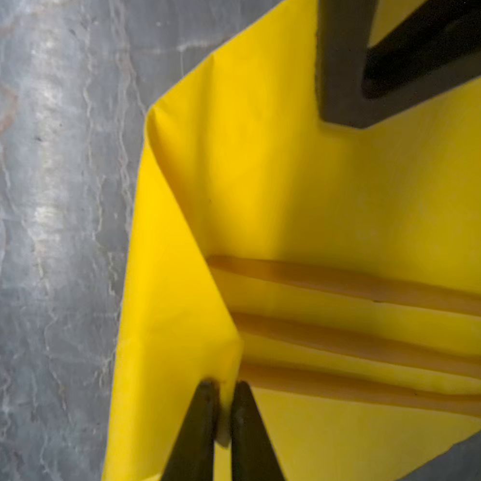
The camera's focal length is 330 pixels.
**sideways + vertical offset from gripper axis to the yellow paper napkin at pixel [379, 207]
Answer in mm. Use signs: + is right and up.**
+59, +37

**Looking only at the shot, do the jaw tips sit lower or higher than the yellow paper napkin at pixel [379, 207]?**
lower

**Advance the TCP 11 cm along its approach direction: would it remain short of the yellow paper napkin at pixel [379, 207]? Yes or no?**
no

